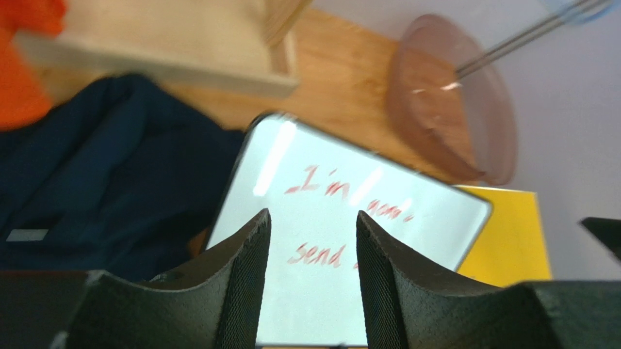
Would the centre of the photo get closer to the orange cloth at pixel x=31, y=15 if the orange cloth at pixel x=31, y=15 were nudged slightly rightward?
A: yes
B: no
A: yes
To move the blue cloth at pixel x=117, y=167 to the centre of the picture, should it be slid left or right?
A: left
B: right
B: right
